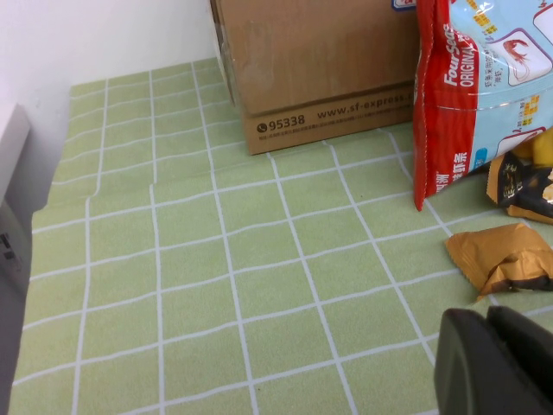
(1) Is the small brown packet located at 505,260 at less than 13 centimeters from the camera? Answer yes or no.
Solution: No.
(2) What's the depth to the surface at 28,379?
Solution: ~30.1 centimeters.
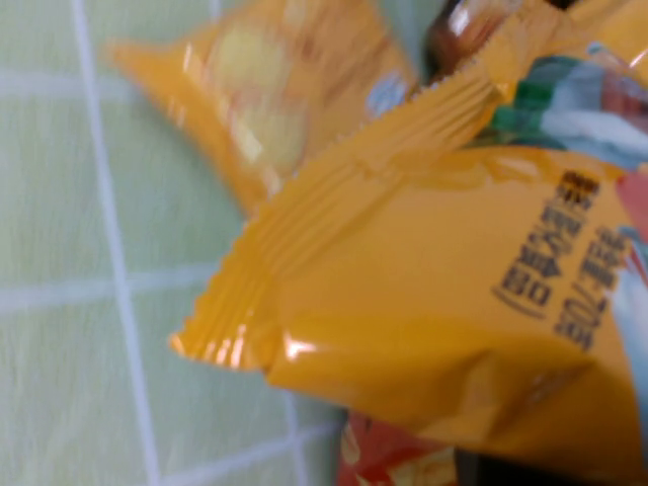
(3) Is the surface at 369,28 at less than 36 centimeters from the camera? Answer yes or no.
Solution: Yes.
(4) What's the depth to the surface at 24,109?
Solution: ~14.1 centimeters.
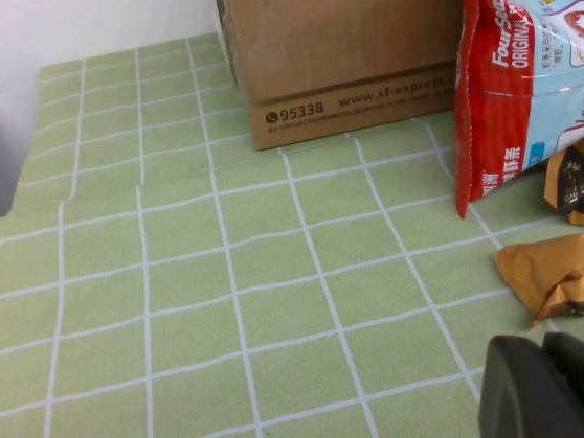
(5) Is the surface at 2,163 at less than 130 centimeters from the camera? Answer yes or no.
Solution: Yes.
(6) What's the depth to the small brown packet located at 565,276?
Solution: ~28.8 centimeters.
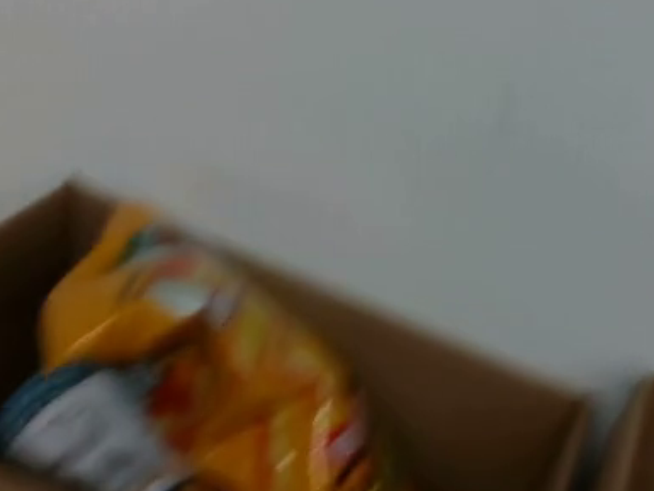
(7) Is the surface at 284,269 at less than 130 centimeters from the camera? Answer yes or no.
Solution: Yes.
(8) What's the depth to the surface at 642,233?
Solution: ~47.4 centimeters.
